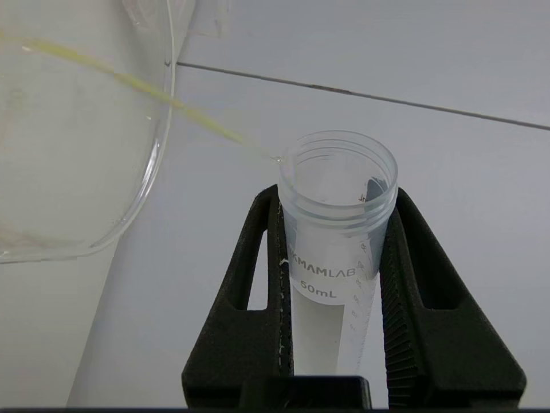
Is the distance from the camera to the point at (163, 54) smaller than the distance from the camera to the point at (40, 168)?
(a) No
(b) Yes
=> (a) No
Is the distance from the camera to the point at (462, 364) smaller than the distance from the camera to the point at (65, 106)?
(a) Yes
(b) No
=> (a) Yes
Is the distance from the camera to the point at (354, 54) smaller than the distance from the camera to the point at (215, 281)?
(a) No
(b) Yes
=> (a) No
